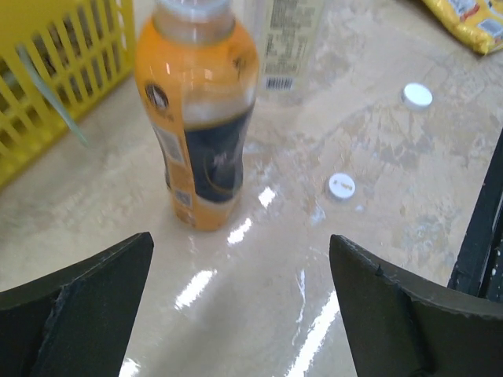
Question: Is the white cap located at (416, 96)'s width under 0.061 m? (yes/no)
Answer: Yes.

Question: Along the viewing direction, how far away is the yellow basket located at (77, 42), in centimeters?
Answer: I'd estimate 26.4 cm.

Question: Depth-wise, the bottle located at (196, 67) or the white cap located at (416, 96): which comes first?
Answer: The bottle, it seems.

